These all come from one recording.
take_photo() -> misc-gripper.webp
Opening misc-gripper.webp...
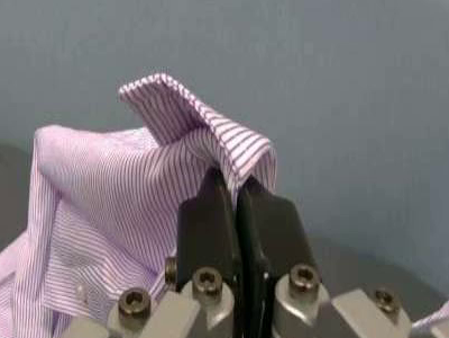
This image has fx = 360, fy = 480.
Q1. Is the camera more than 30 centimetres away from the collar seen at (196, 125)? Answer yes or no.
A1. no

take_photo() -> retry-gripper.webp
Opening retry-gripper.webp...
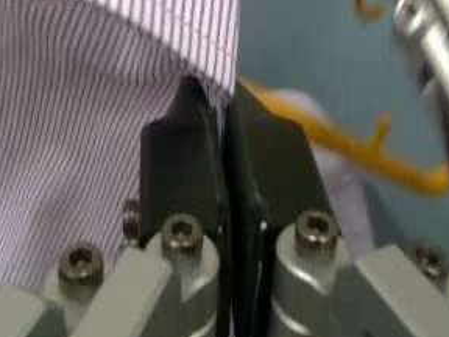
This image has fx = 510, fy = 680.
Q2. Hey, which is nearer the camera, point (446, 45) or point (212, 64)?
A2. point (212, 64)

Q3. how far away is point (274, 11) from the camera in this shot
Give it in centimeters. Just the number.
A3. 70.5

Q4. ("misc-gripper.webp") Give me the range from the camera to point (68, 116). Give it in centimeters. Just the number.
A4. 47.4

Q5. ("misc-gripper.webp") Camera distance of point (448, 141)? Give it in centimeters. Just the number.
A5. 61.1

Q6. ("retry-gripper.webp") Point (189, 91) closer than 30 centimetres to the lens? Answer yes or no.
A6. yes

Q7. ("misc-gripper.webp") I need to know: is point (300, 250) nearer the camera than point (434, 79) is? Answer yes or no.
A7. yes

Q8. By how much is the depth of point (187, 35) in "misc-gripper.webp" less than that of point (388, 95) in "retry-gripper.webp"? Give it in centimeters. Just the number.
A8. 27.2

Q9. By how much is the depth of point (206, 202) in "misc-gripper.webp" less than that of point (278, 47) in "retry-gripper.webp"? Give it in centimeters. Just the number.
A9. 62.1

